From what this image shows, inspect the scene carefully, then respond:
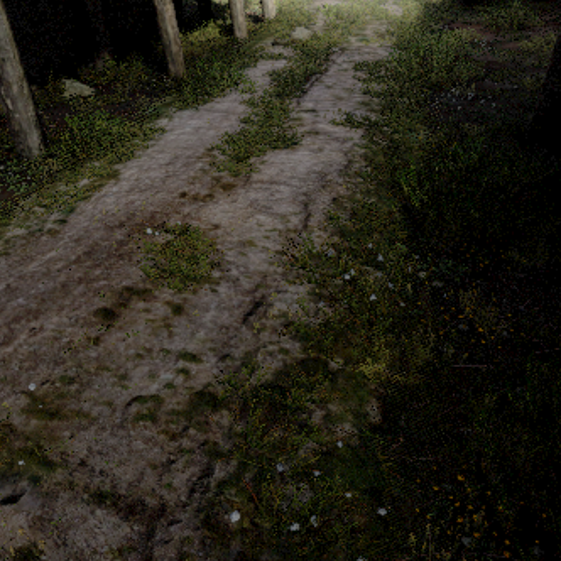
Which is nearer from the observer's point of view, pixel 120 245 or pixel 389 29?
pixel 120 245

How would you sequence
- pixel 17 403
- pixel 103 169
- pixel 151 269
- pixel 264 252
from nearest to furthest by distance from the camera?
pixel 17 403 < pixel 151 269 < pixel 264 252 < pixel 103 169

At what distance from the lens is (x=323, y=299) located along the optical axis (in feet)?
16.2

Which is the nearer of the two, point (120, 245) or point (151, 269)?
point (151, 269)

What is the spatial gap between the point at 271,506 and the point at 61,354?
7.07 feet

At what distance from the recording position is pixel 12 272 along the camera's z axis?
5.34 metres

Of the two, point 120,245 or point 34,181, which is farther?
point 34,181

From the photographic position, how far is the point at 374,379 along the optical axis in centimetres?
409

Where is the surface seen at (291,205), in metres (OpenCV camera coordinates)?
(0.13, -0.90, 6.31)

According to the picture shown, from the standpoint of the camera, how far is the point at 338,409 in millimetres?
3916

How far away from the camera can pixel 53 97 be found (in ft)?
35.9

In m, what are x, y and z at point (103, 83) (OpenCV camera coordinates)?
(-3.83, -4.30, 11.59)

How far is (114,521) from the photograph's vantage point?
3229 mm

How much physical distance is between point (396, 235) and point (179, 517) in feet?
12.4

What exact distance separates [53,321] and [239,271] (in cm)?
171

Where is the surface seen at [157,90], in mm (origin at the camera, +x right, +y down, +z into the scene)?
(-2486, -3888, 10837)

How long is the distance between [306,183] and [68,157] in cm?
375

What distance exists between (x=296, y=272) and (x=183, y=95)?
258 inches

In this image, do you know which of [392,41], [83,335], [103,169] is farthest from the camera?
[392,41]

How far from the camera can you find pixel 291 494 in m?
3.37

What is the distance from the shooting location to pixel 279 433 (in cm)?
371

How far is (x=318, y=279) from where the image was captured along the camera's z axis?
5.09 meters

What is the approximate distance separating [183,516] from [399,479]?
4.44 feet
